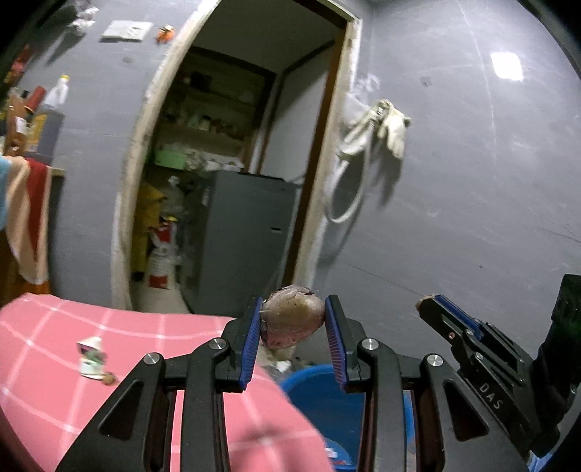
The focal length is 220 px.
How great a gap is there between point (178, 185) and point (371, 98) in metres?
1.353

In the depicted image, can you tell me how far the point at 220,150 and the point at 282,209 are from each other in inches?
40.47

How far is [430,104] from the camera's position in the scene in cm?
59.1

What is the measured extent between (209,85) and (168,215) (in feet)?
4.059

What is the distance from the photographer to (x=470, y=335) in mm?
104

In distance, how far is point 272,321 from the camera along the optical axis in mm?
103

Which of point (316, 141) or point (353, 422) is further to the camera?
point (316, 141)

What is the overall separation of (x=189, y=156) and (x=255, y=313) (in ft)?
6.142

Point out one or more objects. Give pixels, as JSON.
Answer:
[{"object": "crumpled wrapper", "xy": [92, 357]}, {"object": "small brown scrap", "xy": [108, 379]}]

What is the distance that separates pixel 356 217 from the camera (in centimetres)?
88.7

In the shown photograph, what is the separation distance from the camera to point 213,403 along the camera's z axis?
48 millimetres

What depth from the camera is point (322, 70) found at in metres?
1.203

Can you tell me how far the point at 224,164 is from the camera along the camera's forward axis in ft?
6.044

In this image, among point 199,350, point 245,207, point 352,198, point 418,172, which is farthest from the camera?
point 245,207

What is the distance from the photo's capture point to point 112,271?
0.520 meters

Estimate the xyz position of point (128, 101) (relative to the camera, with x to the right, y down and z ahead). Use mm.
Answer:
(-482, -422, 416)

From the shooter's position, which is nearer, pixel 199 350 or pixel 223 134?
pixel 199 350

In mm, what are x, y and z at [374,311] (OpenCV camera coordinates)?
(307, 247, 763)
